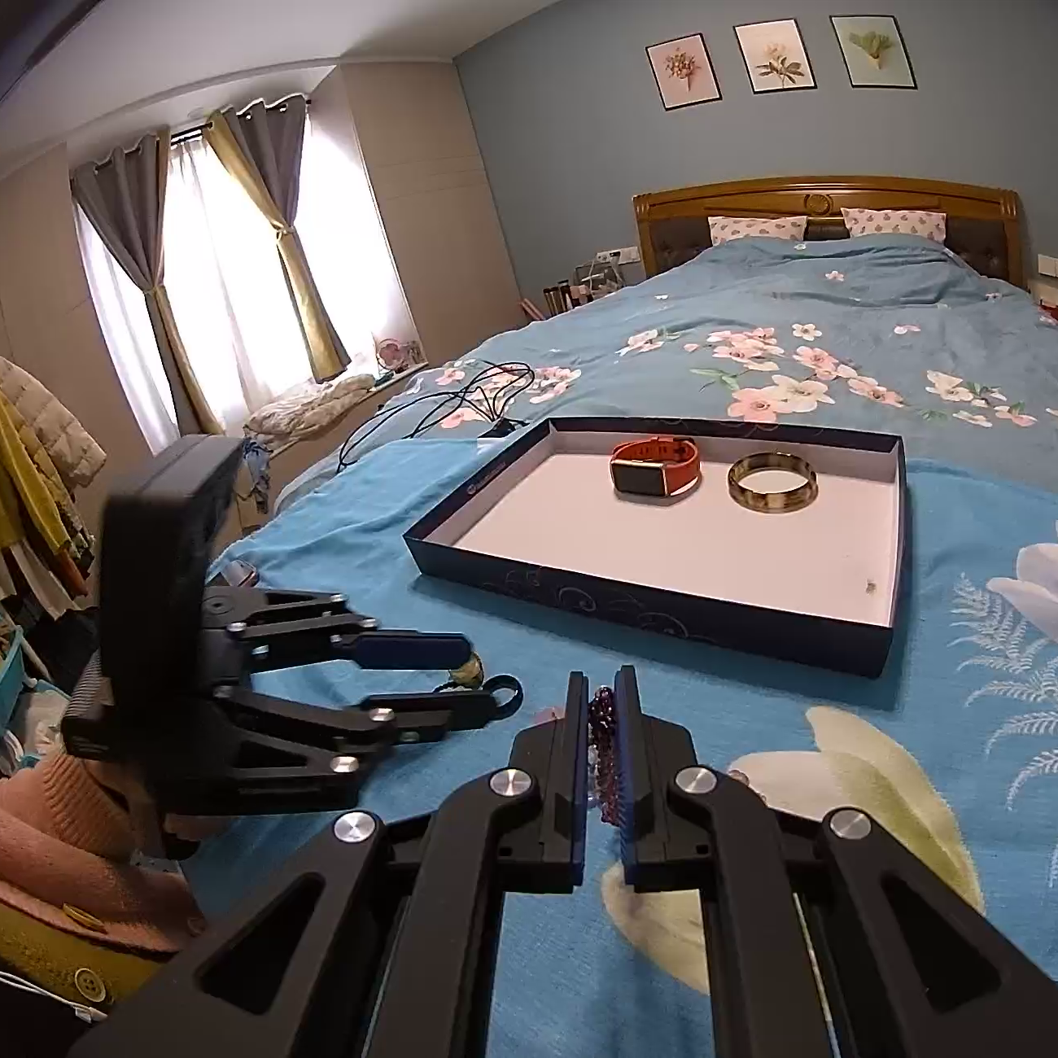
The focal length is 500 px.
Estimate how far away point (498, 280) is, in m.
2.625
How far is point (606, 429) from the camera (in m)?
0.413
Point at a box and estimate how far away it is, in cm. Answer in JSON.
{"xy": [804, 585], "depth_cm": 25.0}
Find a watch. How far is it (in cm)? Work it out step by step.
Position in the image: (636, 468)
Endpoints: (610, 467), (699, 467)
Span in pixels = 699 - 610 = 89 px
True span ≈ 6.3 cm
Distance = focal length * true span / span in pixels = 500 * 6.3 / 89 = 35.4 cm
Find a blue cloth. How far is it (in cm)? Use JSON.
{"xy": [578, 994], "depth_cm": 12.1}
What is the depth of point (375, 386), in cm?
224.5
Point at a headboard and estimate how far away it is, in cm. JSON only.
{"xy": [659, 237], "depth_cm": 204.2}
